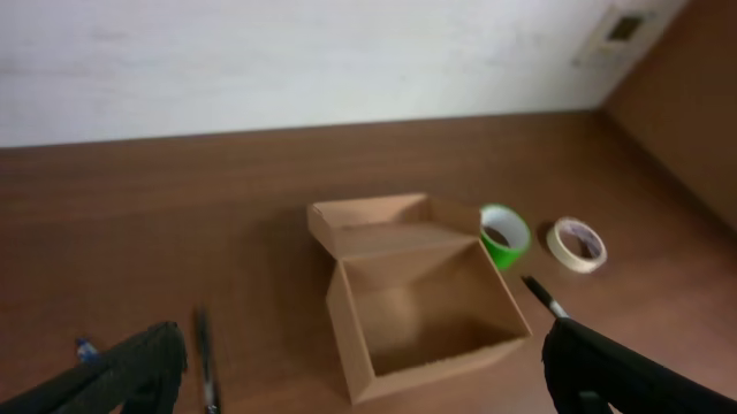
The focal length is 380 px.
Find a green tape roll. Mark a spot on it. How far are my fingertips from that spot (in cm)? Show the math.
Where the fingertips would meet: pixel (366, 339), depth ≈ 9.5 cm
Green tape roll: pixel (500, 219), depth ≈ 61.5 cm
Forward = object depth − fingertip depth = 61.5 − 9.5 = 52.0 cm
Right of the fingertips ≈ 21.5 cm
Down from the fingertips ≈ -1.5 cm
Straight-line distance = √(forward² + right² + down²) = √(52.0² + 21.5² + (-1.5)²) = 56.3 cm
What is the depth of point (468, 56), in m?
0.704
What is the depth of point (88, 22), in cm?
45.1
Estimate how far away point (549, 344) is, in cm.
9.3
